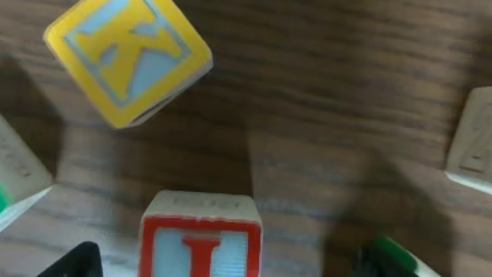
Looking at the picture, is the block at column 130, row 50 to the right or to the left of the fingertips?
left

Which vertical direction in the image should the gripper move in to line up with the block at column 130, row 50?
up

